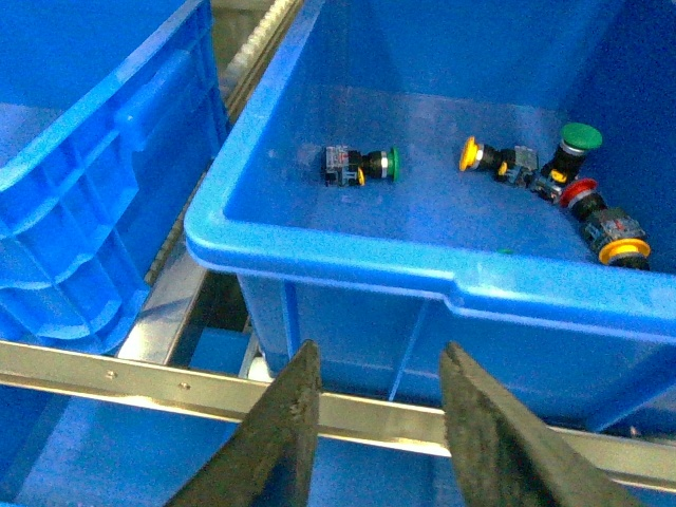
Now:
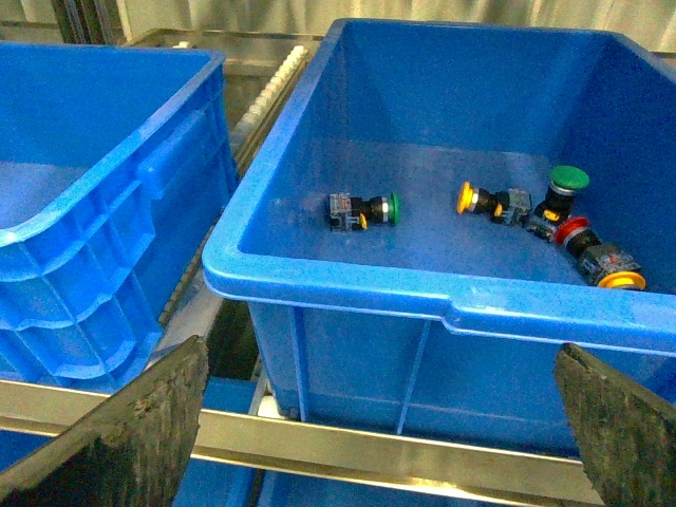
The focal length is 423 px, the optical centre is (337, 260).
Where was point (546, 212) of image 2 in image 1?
[553, 173]
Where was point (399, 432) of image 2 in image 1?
[392, 397]
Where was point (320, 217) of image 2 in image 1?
[316, 171]
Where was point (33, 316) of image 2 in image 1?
[7, 276]
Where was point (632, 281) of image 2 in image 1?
[636, 249]
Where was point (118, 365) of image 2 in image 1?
[104, 325]
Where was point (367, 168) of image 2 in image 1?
[366, 119]
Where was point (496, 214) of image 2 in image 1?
[501, 173]
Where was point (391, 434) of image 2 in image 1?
[382, 400]
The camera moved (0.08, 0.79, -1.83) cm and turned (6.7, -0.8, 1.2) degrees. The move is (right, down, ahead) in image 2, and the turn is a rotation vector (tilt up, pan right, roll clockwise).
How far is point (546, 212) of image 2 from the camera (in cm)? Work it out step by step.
Same point in image 1: (553, 173)
Lens distortion: small
Without the rotation = (553, 173) rotated by (-6.7, 0.8, -1.2) degrees = (555, 219)
Parallax in x = 555 - 546 = 9 px, too small to triangulate
Depth by eye ≈ 48.2 cm
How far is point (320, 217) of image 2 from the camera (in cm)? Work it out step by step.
Same point in image 1: (316, 171)
Lens distortion: small
Without the rotation = (316, 171) rotated by (-6.7, 0.8, -1.2) degrees = (321, 222)
Parallax in y = 222 - 217 = 5 px, too small to triangulate
Depth by eye ≈ 49.0 cm
